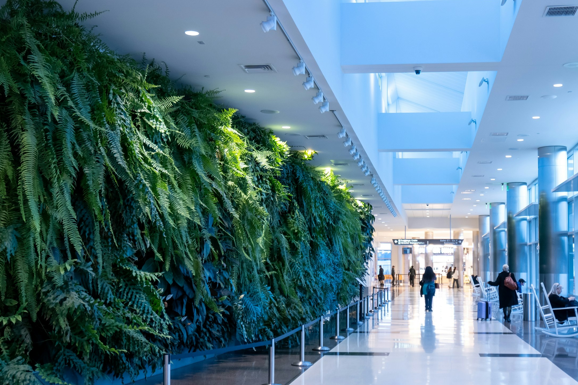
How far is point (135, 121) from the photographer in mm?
6777

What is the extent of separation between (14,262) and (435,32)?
658cm

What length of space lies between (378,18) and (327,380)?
543 centimetres

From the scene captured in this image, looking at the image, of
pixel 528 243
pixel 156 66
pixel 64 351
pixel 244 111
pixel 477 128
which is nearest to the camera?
pixel 64 351

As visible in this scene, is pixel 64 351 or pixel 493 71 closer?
pixel 64 351

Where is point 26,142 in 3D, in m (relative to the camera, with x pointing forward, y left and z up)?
(5.45, 1.97, 0.37)

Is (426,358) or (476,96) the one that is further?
(476,96)

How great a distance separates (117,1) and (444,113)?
11401 mm

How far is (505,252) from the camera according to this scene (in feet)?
95.2

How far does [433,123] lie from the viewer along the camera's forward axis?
1666 centimetres

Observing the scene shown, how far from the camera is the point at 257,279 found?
928 cm

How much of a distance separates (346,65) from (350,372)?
15.0 ft

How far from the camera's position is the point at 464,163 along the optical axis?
19.4 m

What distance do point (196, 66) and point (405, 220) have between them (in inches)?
1204

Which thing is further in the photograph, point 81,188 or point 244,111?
point 244,111

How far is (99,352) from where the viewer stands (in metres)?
6.40

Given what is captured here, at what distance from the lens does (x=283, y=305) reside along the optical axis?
10.5 meters

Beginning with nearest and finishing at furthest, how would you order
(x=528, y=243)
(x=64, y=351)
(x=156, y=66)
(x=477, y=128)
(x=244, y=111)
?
(x=64, y=351), (x=156, y=66), (x=244, y=111), (x=477, y=128), (x=528, y=243)

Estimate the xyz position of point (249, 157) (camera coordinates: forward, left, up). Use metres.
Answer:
(9.78, 0.53, 0.48)

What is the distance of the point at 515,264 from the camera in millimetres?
22707

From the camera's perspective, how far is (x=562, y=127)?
13.5 meters

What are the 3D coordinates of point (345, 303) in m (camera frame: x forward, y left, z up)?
(16.21, -1.36, -2.69)

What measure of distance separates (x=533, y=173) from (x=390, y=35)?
12.0 meters
